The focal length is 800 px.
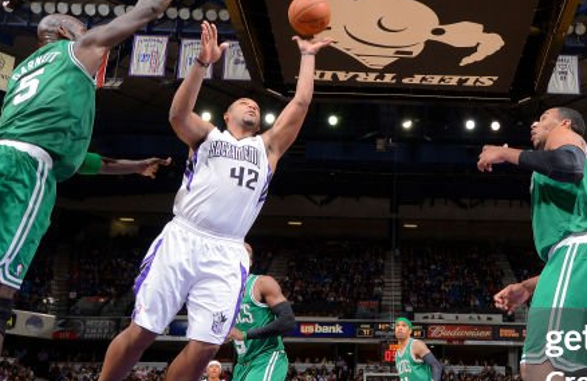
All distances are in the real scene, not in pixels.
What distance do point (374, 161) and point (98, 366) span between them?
11.2 metres

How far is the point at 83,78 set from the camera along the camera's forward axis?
388 cm

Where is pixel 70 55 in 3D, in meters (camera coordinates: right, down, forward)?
(-1.02, -0.62, 3.89)

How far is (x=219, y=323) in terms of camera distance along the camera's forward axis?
4242 millimetres

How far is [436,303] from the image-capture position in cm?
2764

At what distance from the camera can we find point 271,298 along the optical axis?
5.45m

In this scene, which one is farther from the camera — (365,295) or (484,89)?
(365,295)

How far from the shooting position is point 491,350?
27870 mm

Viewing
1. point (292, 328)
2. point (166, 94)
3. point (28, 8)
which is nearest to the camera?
point (292, 328)

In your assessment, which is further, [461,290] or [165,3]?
[461,290]

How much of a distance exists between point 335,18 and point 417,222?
23225mm

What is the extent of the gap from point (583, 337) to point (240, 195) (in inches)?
76.4

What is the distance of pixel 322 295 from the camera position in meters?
28.3

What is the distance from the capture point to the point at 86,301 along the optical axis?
27754 mm

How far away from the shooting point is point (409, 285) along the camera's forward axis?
94.3 feet

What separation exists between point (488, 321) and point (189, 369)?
2367 centimetres

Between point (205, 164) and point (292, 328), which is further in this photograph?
point (292, 328)

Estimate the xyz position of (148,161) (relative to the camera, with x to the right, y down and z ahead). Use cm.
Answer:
(-81, -16, 468)

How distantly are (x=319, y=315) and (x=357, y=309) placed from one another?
1.30 meters

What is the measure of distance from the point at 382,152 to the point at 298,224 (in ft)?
25.6

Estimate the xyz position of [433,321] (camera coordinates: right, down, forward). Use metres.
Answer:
(4.72, 4.40, 26.61)

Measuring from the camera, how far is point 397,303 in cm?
2792

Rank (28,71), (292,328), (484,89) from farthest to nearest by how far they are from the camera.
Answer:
(484,89) → (292,328) → (28,71)
